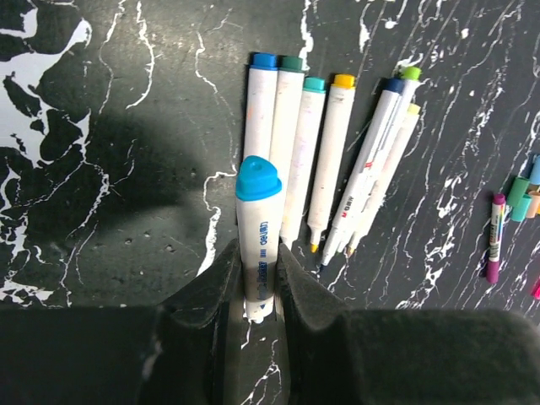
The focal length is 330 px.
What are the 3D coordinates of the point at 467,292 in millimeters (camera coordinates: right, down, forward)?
(252, 108, 405)

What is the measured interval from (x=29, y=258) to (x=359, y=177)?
7.21 inches

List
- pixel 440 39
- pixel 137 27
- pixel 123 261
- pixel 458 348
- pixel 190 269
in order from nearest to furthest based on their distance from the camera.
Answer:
1. pixel 458 348
2. pixel 137 27
3. pixel 123 261
4. pixel 190 269
5. pixel 440 39

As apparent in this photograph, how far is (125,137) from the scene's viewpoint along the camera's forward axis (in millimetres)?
142

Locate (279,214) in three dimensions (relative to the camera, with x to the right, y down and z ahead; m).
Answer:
(0.005, 0.003, 0.103)

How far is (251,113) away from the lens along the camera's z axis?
16.0cm

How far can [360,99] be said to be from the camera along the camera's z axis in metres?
0.198

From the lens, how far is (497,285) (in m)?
0.447

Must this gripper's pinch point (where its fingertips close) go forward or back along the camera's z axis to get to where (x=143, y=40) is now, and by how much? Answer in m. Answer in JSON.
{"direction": "back", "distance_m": 0.018}

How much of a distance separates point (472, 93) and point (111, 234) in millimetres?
268

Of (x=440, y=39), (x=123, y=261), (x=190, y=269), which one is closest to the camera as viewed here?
(x=123, y=261)

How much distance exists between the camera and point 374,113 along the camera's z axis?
208 millimetres

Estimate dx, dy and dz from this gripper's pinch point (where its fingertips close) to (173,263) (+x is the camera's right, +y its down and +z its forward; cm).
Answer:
(-4.8, 1.3, 3.1)

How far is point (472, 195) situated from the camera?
1.026 feet

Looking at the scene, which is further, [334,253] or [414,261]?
[414,261]

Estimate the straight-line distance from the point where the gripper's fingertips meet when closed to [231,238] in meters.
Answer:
0.047

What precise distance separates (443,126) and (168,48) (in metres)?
0.208

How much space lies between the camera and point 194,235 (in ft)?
0.590

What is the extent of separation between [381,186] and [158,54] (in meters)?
0.160

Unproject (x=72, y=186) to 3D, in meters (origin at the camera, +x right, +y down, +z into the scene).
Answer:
(-0.082, -0.008, 0.140)

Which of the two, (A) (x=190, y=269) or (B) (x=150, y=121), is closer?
(B) (x=150, y=121)

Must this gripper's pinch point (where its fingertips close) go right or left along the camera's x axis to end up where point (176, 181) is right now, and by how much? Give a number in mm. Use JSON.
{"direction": "left", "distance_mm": 41}

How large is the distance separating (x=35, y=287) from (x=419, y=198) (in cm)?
26.5

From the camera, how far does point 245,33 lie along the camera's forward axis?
149 mm

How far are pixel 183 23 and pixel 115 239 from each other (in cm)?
10.2

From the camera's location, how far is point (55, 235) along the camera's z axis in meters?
0.145

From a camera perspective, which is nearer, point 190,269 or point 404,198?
point 190,269
